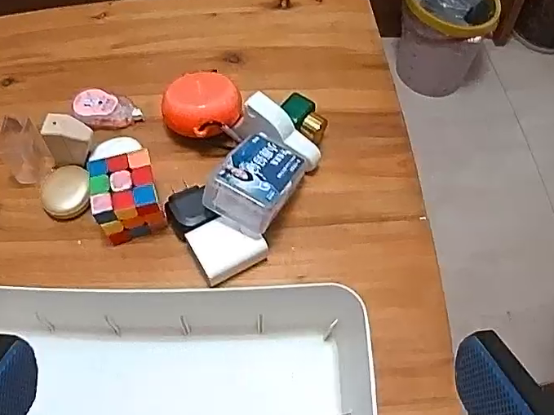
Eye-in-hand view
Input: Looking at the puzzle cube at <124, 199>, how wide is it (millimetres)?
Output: It's about 55 mm across.
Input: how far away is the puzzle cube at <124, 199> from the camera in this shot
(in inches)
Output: Roughly 15.5 in.
